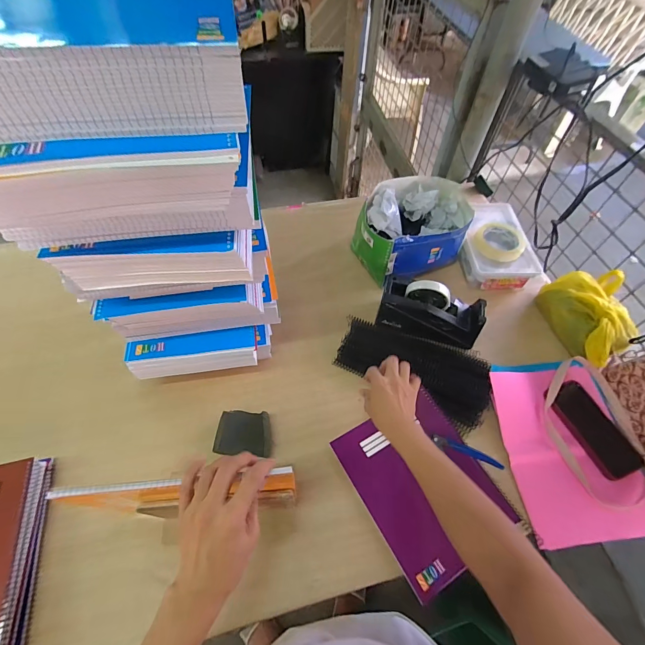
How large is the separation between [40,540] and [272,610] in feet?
1.163

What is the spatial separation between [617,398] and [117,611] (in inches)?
35.40

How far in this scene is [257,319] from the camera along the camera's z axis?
57.9cm

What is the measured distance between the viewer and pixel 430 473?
1.414ft

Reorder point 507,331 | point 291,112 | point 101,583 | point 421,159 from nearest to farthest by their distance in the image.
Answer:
point 101,583
point 507,331
point 421,159
point 291,112

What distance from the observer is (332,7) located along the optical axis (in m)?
1.777

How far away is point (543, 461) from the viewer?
0.588 metres

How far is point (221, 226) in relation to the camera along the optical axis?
37.1 cm

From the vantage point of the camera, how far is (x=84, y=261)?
0.380 meters

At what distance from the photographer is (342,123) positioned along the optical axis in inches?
82.68

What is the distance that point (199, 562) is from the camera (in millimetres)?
313

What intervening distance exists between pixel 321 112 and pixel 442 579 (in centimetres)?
261.8

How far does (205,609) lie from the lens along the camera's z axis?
310 mm

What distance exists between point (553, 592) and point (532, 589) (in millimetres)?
18

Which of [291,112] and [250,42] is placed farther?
[291,112]

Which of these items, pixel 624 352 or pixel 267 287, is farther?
pixel 624 352

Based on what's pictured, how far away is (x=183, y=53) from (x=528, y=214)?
3.058 ft

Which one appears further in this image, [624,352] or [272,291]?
[624,352]

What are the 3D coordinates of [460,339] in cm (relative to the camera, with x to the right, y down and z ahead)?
(27.2, 3.4, 67.4)

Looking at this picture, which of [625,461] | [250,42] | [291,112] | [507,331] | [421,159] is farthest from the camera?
[291,112]

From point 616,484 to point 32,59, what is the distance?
35.44 inches

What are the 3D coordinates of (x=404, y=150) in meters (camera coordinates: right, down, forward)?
(0.345, -0.727, 1.445)

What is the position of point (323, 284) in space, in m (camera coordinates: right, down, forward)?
(0.003, -0.088, 0.792)
